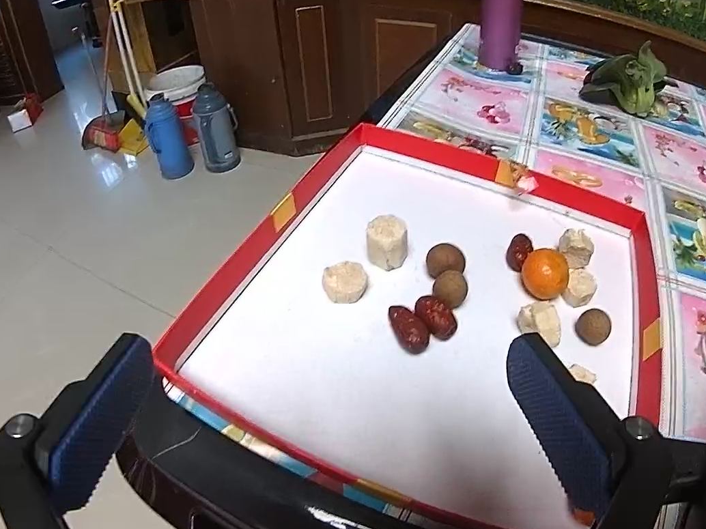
To approach the round beige chunk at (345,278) from the side away from the orange at (543,269), do I come in from the right or left, in the camera view?

left

Which appears later when sweeping across the photo from right to left, the orange at (543,269) or the red date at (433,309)?

the red date

